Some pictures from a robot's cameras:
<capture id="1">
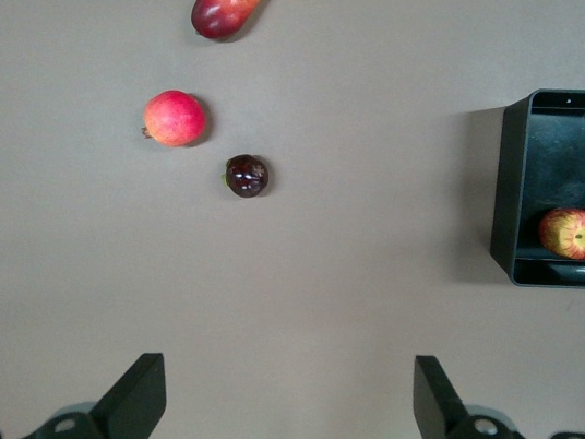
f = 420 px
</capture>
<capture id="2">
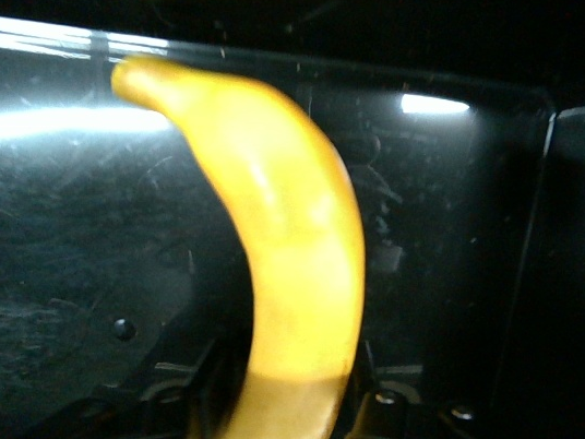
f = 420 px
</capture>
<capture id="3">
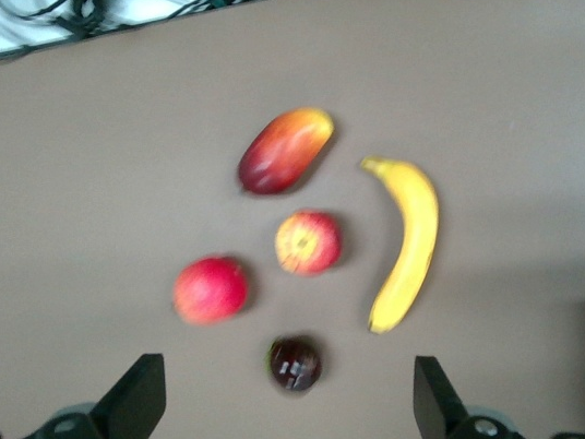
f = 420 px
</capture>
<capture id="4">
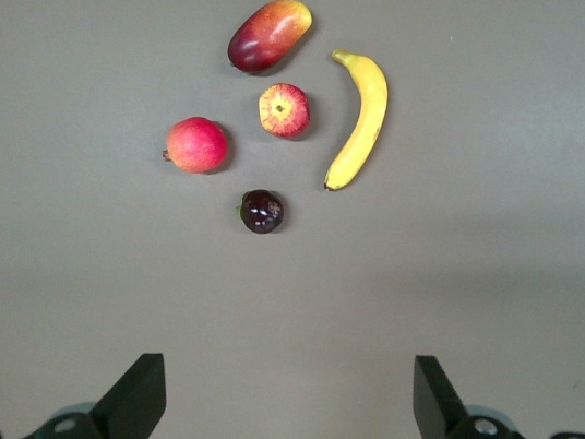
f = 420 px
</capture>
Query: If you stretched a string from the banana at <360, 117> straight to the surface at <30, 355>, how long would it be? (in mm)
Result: About 634 mm.
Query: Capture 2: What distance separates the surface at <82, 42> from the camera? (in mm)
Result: I'd say 149 mm.
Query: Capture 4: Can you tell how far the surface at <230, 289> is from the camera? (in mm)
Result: I'd estimate 640 mm.
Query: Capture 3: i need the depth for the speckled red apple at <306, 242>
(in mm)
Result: Somewhere near 429 mm.
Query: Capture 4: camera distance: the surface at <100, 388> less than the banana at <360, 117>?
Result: No
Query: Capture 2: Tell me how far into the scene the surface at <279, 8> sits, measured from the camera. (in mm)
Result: Maybe 115 mm.
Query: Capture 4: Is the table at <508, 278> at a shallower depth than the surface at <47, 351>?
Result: Yes
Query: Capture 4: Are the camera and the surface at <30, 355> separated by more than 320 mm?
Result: Yes
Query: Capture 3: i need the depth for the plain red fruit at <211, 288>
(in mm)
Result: 458 mm or so.
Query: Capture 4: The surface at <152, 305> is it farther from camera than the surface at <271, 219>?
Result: Yes
